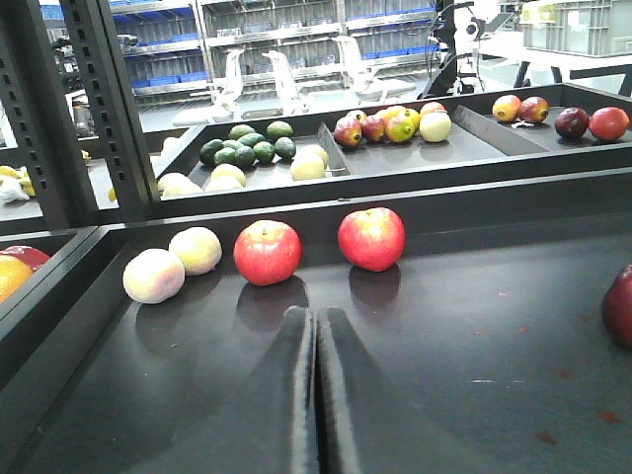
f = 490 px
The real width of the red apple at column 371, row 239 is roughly 94 millimetres.
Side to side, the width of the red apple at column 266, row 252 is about 99 millimetres.
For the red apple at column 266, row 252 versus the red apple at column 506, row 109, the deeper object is the red apple at column 506, row 109.
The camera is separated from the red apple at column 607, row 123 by 1124 millimetres.
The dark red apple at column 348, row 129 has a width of 76 millimetres.
